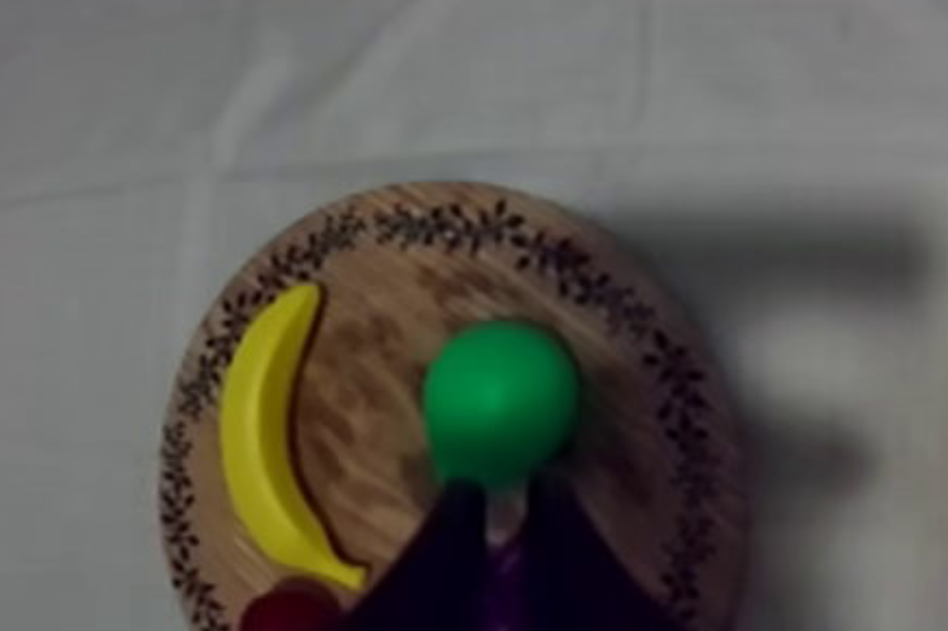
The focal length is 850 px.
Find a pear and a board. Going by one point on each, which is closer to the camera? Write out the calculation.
Pear: at (500, 402), depth ≈ 33.0 cm
Board: at (434, 226), depth ≈ 39.8 cm
Depths: 33.0 < 39.8
Closer to the camera: pear
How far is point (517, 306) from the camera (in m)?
0.384
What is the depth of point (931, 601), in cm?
31.9
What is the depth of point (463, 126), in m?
0.411
